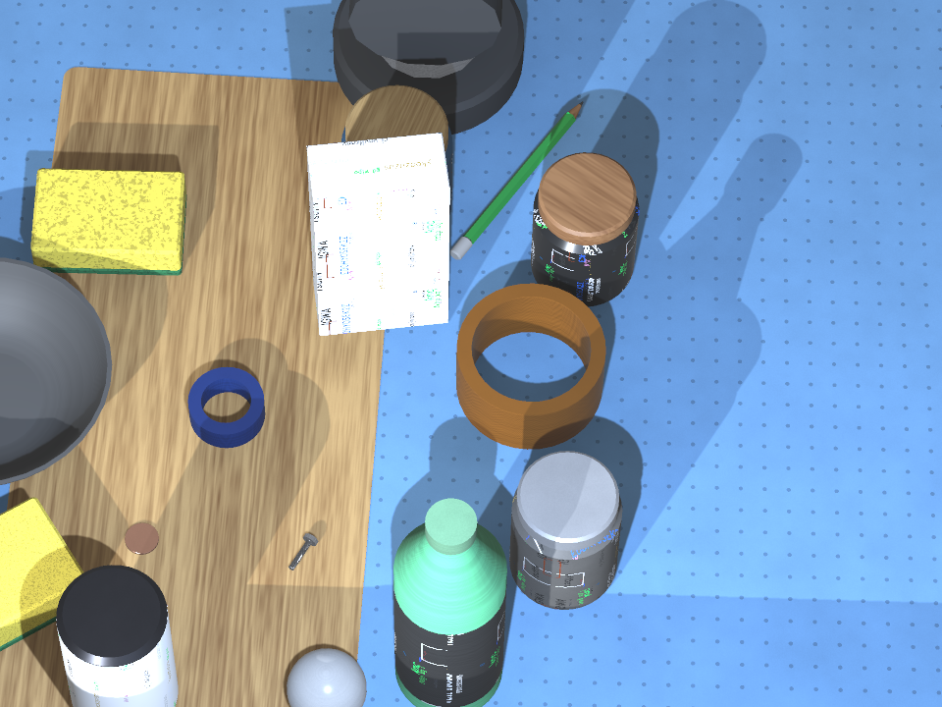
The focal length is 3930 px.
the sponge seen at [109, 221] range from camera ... 2.6 m
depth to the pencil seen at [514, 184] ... 2.6 m
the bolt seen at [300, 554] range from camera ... 2.5 m
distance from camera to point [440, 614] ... 2.3 m
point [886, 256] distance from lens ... 2.6 m
